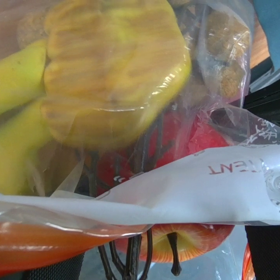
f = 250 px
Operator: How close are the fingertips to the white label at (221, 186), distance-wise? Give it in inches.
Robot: 2.9
